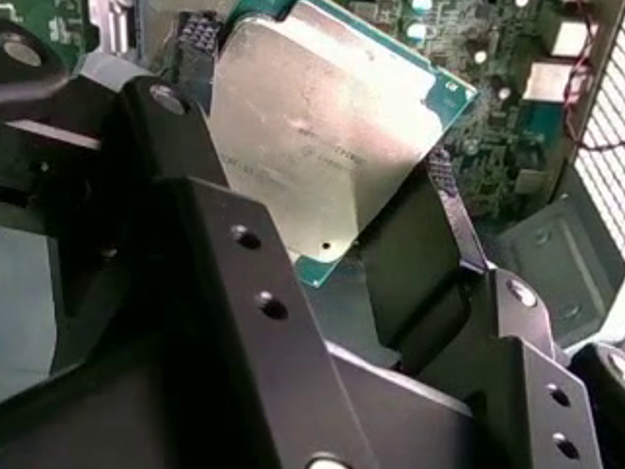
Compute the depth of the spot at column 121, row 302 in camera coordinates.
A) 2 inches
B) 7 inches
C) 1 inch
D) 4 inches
D
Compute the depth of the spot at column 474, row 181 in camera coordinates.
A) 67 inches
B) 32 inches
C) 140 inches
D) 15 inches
D
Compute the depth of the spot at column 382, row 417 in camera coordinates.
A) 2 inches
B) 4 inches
B
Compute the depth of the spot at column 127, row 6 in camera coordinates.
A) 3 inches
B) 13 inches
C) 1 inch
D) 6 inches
B
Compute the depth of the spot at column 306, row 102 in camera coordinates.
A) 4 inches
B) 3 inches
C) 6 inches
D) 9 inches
C
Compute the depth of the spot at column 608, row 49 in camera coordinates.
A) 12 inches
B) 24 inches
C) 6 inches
A
